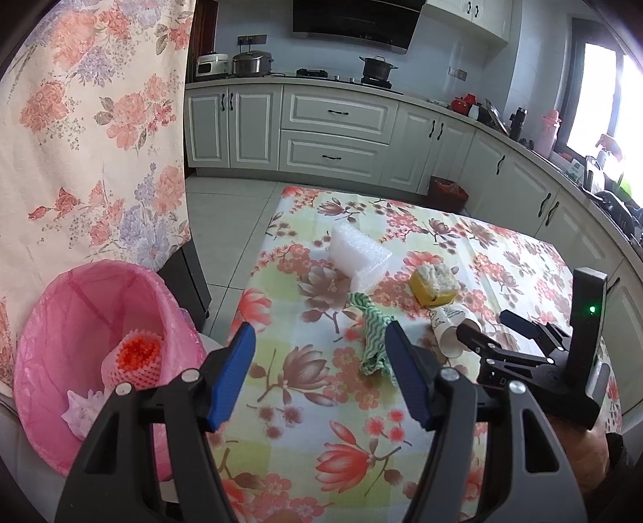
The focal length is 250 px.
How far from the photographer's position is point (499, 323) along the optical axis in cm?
29.3

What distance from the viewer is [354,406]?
21.2 cm

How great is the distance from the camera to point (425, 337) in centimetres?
27.3

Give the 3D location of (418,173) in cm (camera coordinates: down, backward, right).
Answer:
(-65.2, -159.2, 70.0)

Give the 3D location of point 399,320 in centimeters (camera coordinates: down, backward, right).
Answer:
(6.7, -28.9, 9.7)

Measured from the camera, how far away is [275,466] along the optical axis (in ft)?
0.533

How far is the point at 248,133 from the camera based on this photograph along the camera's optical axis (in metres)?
1.488

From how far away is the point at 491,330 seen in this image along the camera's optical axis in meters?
0.284

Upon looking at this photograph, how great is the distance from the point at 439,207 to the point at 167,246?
5.149 feet

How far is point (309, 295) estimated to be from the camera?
302mm

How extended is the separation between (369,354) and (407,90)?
213.4 centimetres

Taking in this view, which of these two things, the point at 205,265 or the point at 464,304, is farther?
the point at 205,265

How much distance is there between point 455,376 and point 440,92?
2.306m

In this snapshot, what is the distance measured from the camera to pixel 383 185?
169.5 centimetres

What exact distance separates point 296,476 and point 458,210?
1.743 metres

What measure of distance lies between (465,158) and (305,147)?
115.3cm

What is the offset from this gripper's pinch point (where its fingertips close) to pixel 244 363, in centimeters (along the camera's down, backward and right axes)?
(0.9, 2.9, -3.3)

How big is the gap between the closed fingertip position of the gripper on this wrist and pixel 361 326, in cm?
15.9

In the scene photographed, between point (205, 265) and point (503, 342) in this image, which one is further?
point (205, 265)

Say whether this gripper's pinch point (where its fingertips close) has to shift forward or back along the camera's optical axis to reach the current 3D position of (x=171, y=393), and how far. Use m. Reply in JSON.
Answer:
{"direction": "back", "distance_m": 0.068}

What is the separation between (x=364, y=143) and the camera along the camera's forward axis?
1.491m

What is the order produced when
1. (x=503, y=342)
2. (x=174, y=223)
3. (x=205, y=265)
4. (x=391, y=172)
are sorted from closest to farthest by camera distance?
(x=503, y=342), (x=174, y=223), (x=205, y=265), (x=391, y=172)

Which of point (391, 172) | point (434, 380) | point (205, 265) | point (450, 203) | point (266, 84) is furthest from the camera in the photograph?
point (391, 172)

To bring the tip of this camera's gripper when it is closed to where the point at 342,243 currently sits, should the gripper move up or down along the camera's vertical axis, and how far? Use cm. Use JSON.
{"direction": "up", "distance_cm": 6.2}

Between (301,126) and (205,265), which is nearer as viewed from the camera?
(205,265)

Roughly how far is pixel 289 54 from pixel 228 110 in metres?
0.741

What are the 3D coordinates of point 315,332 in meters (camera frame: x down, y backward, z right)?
(0.074, -0.267, -0.005)
